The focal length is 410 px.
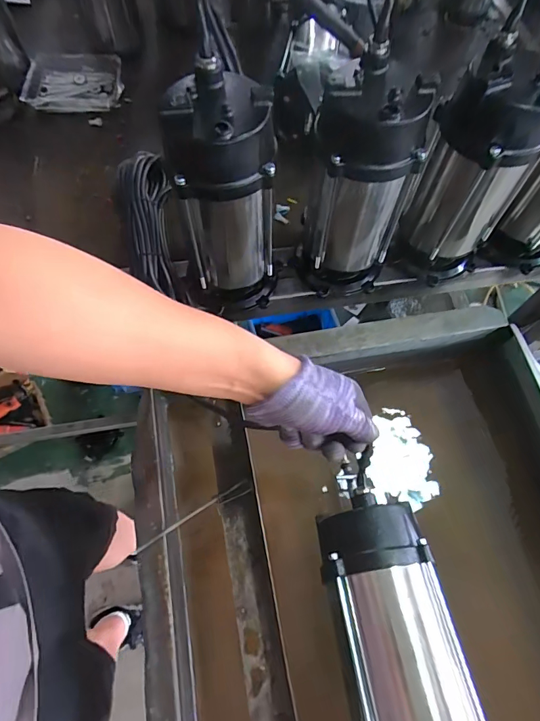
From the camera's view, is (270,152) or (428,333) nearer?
(270,152)

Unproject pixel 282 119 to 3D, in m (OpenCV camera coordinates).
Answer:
(0.022, -0.429, 0.736)

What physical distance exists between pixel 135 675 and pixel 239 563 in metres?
0.94

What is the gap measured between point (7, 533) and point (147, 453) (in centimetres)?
17.7

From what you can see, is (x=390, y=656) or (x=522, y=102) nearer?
(x=390, y=656)

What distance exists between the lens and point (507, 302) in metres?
1.67

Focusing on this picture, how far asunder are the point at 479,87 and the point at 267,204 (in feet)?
0.82

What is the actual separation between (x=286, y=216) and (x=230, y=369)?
1.531 feet

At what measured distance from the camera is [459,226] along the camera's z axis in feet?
1.94

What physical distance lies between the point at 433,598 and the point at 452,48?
107.9 centimetres

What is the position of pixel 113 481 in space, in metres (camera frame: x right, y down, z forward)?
(-0.503, 0.387, 1.326)

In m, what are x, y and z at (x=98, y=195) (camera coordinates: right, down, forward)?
(-0.298, -0.288, 0.719)

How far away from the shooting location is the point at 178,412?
72.8cm

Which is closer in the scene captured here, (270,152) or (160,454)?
(270,152)

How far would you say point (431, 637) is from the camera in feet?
1.28

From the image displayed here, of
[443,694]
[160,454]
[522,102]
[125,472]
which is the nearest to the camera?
[443,694]

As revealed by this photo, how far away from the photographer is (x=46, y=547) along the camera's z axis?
20.17 inches

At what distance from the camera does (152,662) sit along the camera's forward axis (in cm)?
45.5

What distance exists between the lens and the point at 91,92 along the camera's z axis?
2.743 feet

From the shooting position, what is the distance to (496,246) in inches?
26.59

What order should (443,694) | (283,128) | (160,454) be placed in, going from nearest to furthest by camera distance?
(443,694) → (160,454) → (283,128)

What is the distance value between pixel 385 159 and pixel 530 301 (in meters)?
0.81

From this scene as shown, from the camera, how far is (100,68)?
0.87m
